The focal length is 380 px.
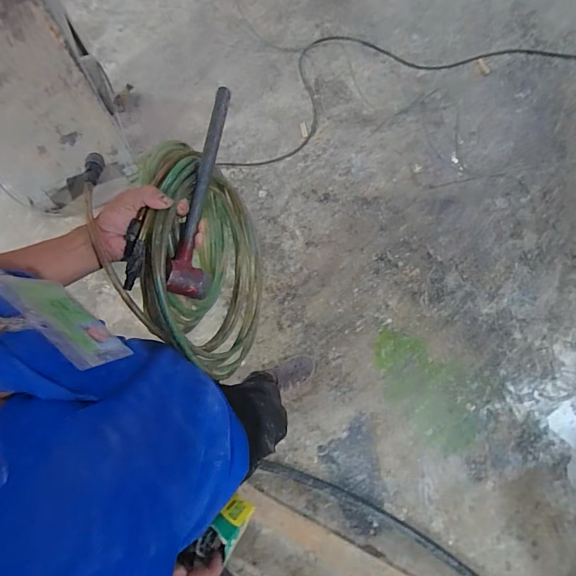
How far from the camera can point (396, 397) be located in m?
1.418

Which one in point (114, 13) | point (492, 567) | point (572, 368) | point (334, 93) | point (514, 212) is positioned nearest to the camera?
point (492, 567)

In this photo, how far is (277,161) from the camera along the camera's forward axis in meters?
1.729

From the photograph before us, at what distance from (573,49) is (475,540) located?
2213 mm

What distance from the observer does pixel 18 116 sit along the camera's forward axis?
138.3 cm

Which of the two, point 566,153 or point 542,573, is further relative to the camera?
point 566,153

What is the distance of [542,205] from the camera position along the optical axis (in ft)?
5.224

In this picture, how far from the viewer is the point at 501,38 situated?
1779mm

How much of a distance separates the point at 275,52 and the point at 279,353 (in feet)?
4.956

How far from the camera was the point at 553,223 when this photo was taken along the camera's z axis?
5.187 ft

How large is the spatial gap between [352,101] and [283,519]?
1753 millimetres

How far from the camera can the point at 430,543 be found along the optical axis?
4.216 ft

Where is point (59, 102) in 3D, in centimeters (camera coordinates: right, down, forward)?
(-86.1, -69.8, 141.1)

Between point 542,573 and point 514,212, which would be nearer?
point 542,573

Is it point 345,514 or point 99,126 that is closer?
point 345,514

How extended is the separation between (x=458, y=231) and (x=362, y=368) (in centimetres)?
72.1

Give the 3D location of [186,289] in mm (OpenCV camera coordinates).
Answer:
(-144, 2, 533)

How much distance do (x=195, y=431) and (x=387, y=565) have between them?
1133 millimetres

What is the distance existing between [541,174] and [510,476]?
1236 mm

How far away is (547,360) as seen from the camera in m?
1.450

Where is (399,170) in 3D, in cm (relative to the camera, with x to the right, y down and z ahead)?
(49.3, -52.4, 166.5)

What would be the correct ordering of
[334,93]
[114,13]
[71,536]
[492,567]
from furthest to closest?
[114,13], [334,93], [492,567], [71,536]

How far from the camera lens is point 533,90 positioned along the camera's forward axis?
177.0 cm
